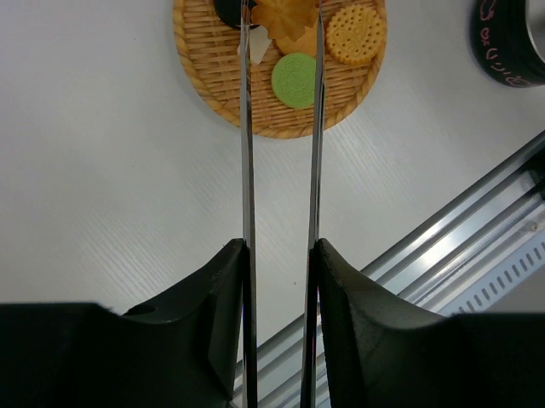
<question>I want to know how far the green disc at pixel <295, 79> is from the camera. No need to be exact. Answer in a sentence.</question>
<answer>The distance between the lens and the green disc at pixel <295, 79> is 278 mm.</answer>
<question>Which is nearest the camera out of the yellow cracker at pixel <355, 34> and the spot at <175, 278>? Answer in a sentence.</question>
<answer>Comparing how far the yellow cracker at pixel <355, 34> and the spot at <175, 278> are from the camera, the nearer is the yellow cracker at pixel <355, 34>.</answer>
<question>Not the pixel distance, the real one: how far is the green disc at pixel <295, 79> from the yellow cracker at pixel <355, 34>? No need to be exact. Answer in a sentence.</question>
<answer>The green disc at pixel <295, 79> and the yellow cracker at pixel <355, 34> sit about 62 mm from each other.</answer>
